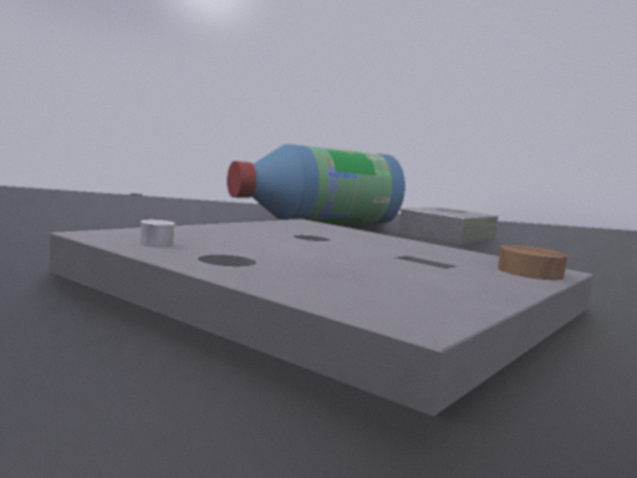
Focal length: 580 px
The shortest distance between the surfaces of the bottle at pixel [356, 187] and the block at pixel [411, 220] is 0.5 in.
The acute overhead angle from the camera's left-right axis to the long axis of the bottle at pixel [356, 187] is 31°.
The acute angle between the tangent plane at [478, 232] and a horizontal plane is 90°.
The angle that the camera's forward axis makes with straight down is 82°.
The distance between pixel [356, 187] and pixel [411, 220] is 2.1 in.
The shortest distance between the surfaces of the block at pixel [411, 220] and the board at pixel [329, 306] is 5.5 in.
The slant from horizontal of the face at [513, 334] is 90°.
